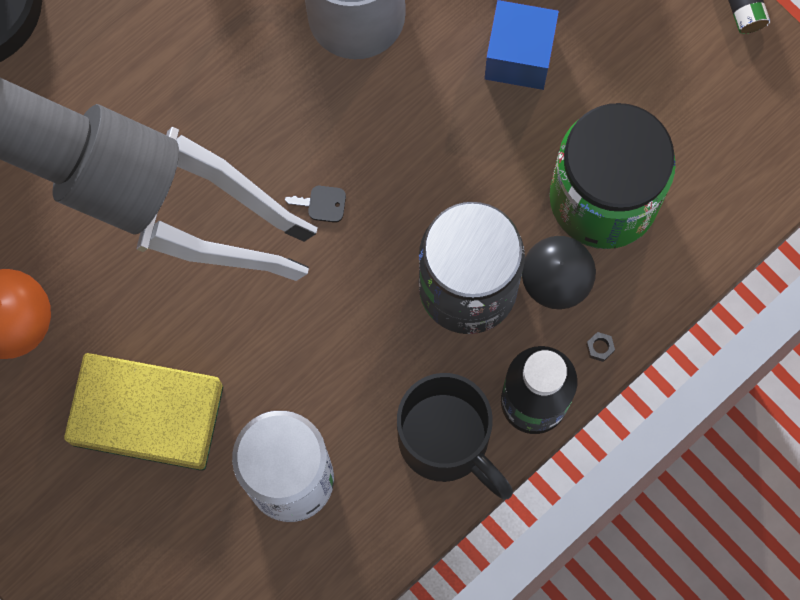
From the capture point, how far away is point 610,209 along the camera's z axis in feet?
4.175

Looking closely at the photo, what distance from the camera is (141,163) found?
46.34 inches

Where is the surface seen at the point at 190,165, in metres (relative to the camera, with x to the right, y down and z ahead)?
(-0.149, -0.096, 1.242)

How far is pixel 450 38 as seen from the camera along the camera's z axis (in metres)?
1.414

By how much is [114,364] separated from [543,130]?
387 mm

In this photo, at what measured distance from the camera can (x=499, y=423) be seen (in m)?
1.340

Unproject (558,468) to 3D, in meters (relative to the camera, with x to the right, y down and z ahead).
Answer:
(0.206, 0.219, 2.262)

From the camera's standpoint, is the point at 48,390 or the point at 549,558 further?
the point at 48,390

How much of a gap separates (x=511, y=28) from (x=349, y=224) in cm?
19.9

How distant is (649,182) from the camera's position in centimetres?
126.7

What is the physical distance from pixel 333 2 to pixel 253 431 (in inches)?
13.03

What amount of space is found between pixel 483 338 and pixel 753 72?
311 millimetres

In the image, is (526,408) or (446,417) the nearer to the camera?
(526,408)

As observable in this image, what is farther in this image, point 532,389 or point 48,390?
point 48,390

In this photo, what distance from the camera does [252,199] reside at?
1.256 meters

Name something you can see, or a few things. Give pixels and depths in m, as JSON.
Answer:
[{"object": "jar", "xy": [470, 267], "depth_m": 1.247}]

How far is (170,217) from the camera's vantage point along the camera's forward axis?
54.36 inches

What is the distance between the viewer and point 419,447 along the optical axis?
1.332 m
